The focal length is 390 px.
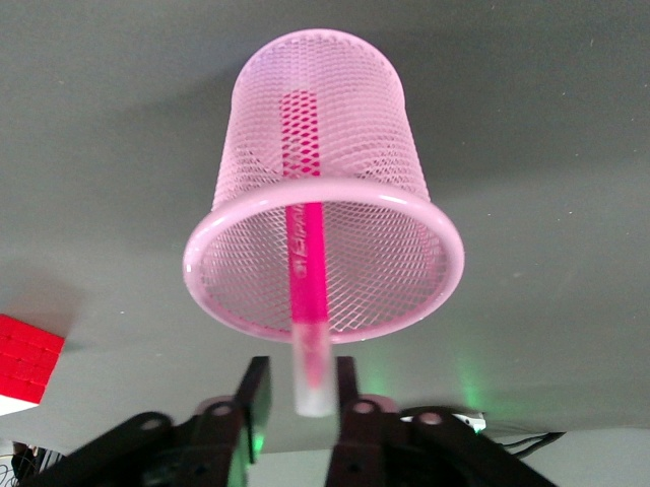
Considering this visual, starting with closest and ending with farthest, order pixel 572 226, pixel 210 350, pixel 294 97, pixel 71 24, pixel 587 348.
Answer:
pixel 294 97 → pixel 71 24 → pixel 572 226 → pixel 210 350 → pixel 587 348

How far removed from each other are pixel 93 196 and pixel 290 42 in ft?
0.48

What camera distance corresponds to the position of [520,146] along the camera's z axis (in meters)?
0.21

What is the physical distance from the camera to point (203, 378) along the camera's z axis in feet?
1.49

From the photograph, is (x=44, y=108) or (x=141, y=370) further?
(x=141, y=370)

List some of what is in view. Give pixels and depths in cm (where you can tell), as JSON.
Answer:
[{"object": "pink marker", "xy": [306, 274], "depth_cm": 13.8}, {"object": "pale pink mesh cup", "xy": [356, 132]}]

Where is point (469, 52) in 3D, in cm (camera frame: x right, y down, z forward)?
(6.0, -8.3, 16.6)

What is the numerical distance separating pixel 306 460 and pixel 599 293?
0.68 metres

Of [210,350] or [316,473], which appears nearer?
[210,350]

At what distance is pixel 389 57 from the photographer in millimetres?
166

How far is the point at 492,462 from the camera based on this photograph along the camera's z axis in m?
0.09

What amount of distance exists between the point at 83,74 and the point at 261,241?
0.10 m

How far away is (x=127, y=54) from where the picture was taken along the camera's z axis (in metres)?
0.16

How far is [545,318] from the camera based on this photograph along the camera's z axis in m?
0.36

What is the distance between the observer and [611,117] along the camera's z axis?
194 mm

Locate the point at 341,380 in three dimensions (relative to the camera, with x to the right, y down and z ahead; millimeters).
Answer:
(5, 47, 138)

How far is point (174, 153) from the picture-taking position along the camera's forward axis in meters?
0.20

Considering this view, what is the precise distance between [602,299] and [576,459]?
0.57 m
